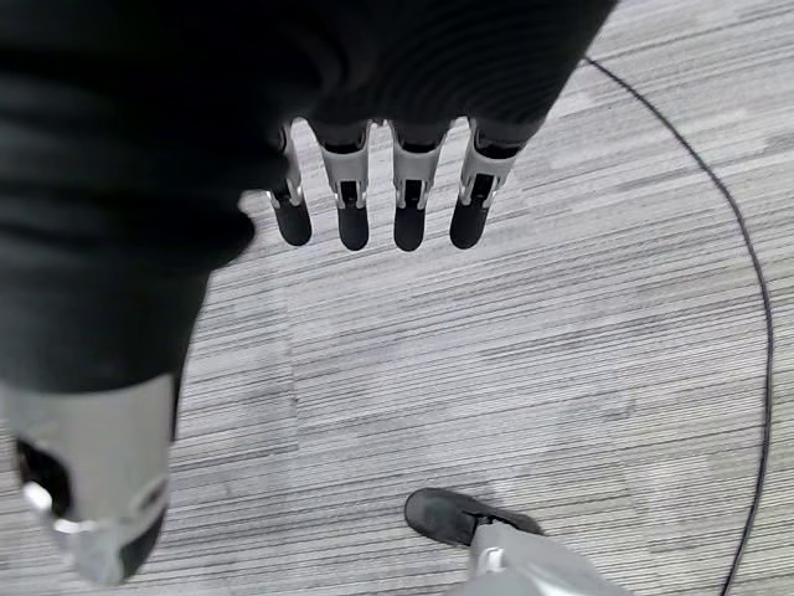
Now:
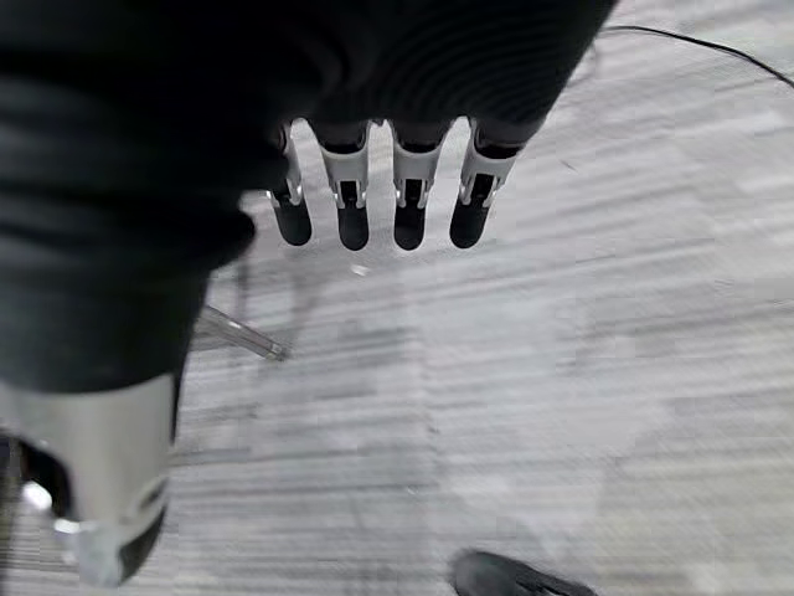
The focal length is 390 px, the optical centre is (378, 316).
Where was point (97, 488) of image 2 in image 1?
on the gripper
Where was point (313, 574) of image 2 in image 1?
[185, 542]
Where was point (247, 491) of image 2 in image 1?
hidden
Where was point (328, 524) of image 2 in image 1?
[199, 495]
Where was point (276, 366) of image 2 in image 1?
hidden
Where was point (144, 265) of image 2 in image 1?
on the gripper
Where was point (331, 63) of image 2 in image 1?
on the gripper
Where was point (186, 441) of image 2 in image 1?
hidden
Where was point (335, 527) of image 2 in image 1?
[206, 496]
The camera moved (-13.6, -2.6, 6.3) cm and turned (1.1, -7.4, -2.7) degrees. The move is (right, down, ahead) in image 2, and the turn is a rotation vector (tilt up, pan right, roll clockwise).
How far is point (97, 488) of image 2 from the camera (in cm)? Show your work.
Match in image 1: it moves with the camera, so can't triangulate
Depth ≈ 6.7 cm
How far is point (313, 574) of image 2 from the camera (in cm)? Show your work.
Match in image 1: (185, 542)
Lens distortion: small
With the camera's turn undone = (185, 542) rotated by (-1.1, 7.4, 2.7) degrees = (233, 532)
Disparity in x = 233 − 313 = -80 px
Pixels from centre = 233 − 378 = -145 px
Depth = (focal length × move right − pixels from centre × move ahead) / disparity = (390 × (-13.6) − (-145) × 6.3) / (-80) = (-5304 − (-913.5)) / (-80) = -4390.5 / (-80) = 54.9 cm
